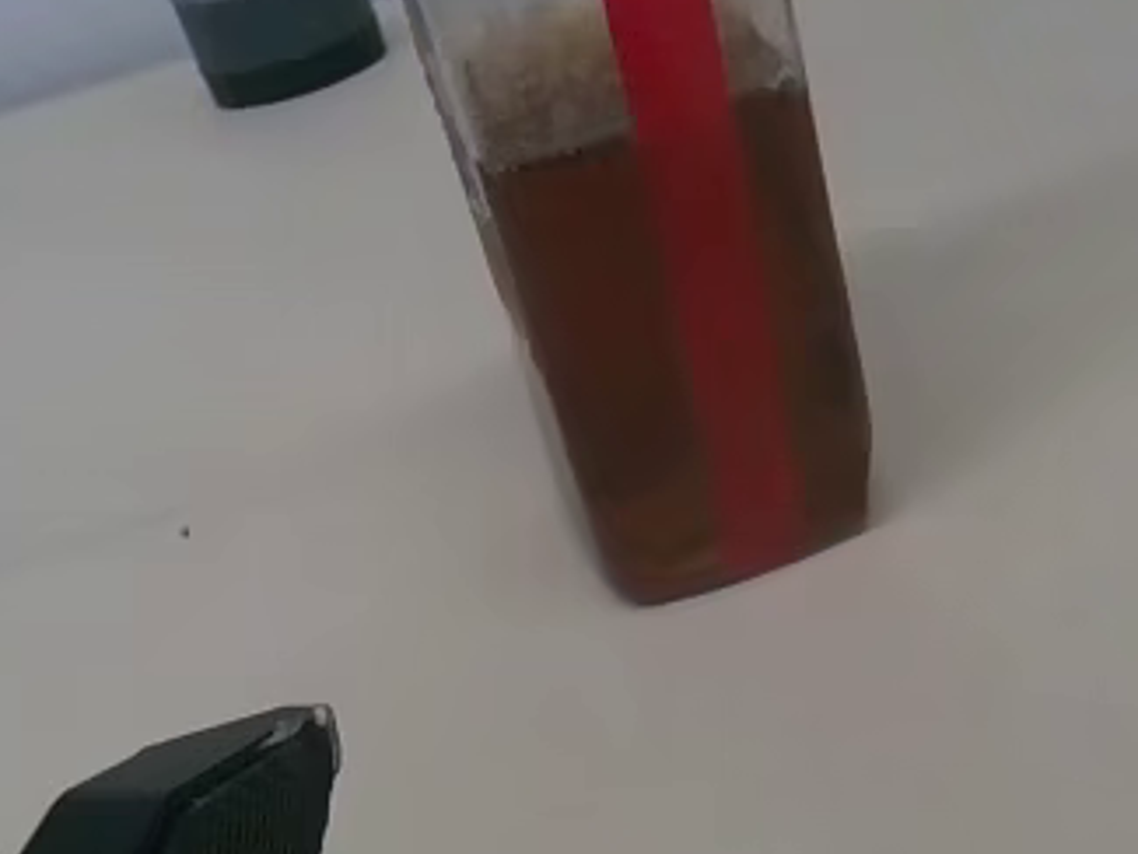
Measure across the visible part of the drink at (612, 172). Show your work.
Physical span: about 4.3 cm
Edge pixels: (466, 199), (817, 136)
Span in pixels = sqrt((817 - 466)^2 + (199 - 136)^2) = 357 px
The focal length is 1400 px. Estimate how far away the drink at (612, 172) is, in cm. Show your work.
Depth = focal length * physical span / span in pixels = 1400 * 4.3 / 357 = 16.9 cm
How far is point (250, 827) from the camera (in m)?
0.086
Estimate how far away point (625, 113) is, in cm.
15.7
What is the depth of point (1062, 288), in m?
0.235
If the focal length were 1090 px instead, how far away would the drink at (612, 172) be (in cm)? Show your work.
Depth = focal length * physical span / span in pixels = 1090 * 4.3 / 357 = 13.1 cm
